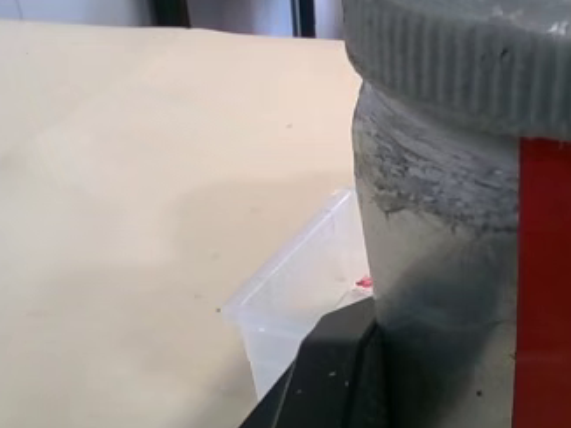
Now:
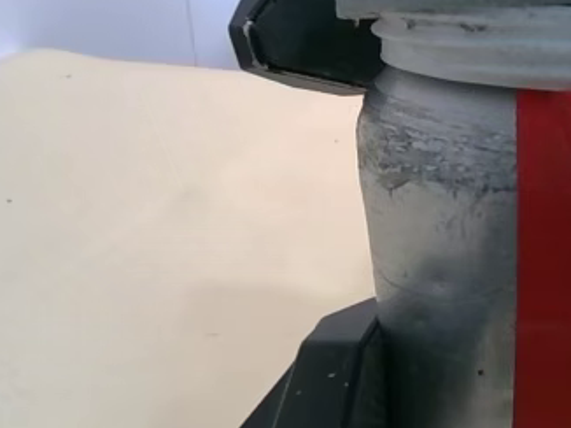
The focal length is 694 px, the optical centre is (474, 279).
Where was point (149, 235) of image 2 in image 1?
out of view
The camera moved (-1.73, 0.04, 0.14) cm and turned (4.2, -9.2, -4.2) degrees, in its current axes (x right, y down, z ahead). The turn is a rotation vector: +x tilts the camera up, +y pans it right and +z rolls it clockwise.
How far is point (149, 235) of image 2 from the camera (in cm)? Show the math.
Match in image 1: out of view, so can't triangulate
Estimated depth ~ 38.9 cm
